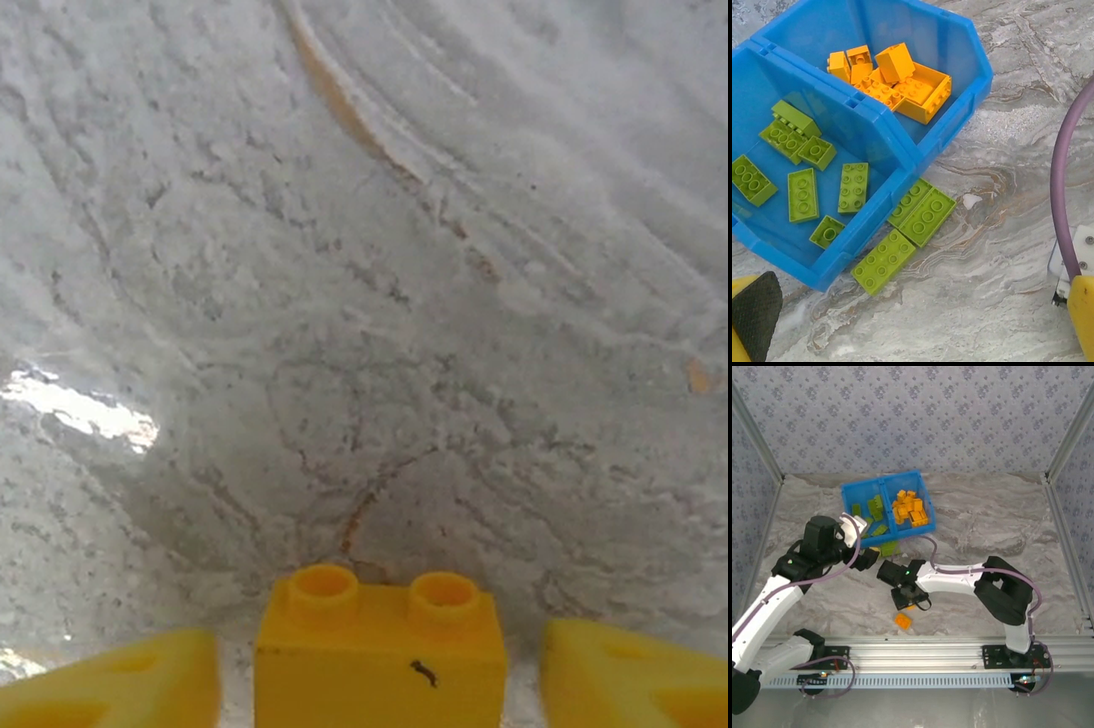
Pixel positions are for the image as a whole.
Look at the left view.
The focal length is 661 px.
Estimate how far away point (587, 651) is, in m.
0.08
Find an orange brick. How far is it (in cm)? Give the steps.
Location: (378, 698)
Edge pixels: (255, 686), (504, 686)
Size in pixels = 504 - 255 = 249 px
Real size: about 3.1 cm
Distance from the camera = focal length * real size / size in pixels = 661 * 3.1 / 249 = 8.2 cm
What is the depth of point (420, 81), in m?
0.08
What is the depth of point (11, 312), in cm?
8.6
